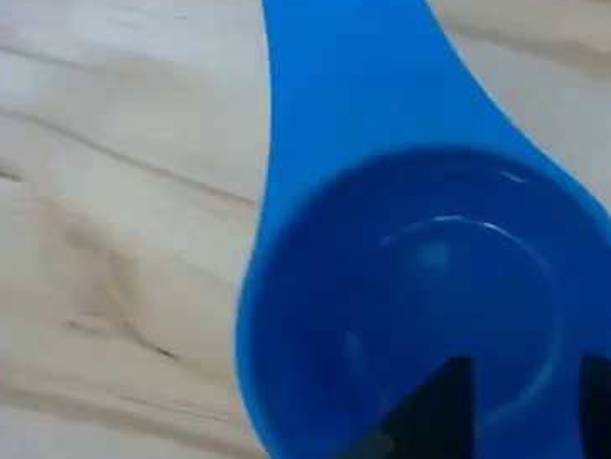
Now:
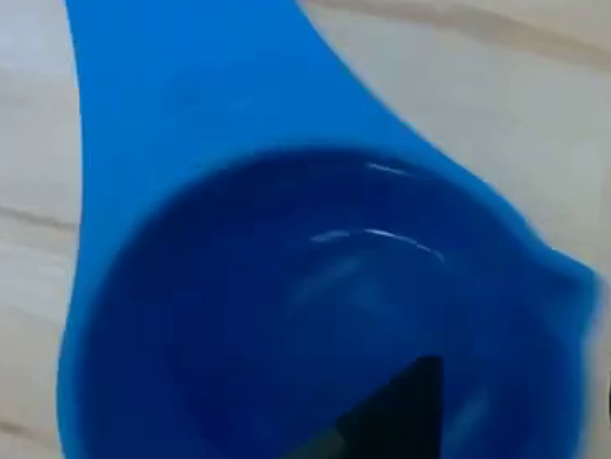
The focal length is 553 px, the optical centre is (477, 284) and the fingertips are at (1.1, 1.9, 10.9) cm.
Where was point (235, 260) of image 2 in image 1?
[368, 239]
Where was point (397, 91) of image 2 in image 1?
[516, 110]
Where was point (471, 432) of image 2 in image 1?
[533, 402]
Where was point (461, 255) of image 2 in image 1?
[551, 250]
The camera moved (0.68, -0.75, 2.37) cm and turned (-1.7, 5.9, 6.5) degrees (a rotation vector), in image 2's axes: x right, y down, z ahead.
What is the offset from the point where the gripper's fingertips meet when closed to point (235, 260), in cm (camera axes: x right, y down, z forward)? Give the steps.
Match in image 1: (368, 239)
Lens distortion: small
With the camera's turn undone = (368, 239) rotated by (1.7, -5.9, -6.5) degrees = (302, 237)
Disparity in x = 302 − 235 = 67 px
Pixels from centre = 302 − 477 = -175 px
Depth = (focal length × move right − pixels from centre × move ahead) / disparity = (553 × 0.68 − (-175) × 2.37) / 67 = (376.04 − (-414.75)) / 67 = 790.79 / 67 = 11.8 cm
Right of the camera = (x − centre x) × depth / focal length = (235 − 477) × 11.8 / 553 = -5.2 cm
Down from the camera = (y − centre y) × depth / focal length = (260 − 284) × 11.8 / 553 = -0.5 cm
Offset = (right, down, depth) − fingertips = (-5.2, -0.5, 11.8) − (1.1, 1.9, 10.9) = (-6.3, -2.4, 0.9) cm
Between the fingers? no
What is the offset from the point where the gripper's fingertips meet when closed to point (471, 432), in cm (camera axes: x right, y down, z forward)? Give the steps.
Match in image 1: (533, 402)
Lens distortion: small
With the camera's turn undone = (533, 402) rotated by (1.7, -5.9, -6.5) degrees = (488, 380)
Disparity in y = 380 − 432 = -52 px
Pixels from centre = 380 − 284 = 96 px
Depth = (focal length × move down − pixels from centre × move ahead) / disparity = (553 × (-0.75) − 96 × 2.37) / (-52) = (-414.75 − 227.52) / (-52) = -642.27 / (-52) = 12.4 cm
Right of the camera = (x − centre x) × depth / focal length = (471 − 477) × 12.4 / 553 = -0.1 cm
Down from the camera = (y − centre y) × depth / focal length = (432 − 284) × 12.4 / 553 = 3.3 cm
Offset = (right, down, depth) − fingertips = (-0.1, 3.3, 12.4) − (1.1, 1.9, 10.9) = (-1.2, 1.4, 1.5) cm
Between the fingers? no
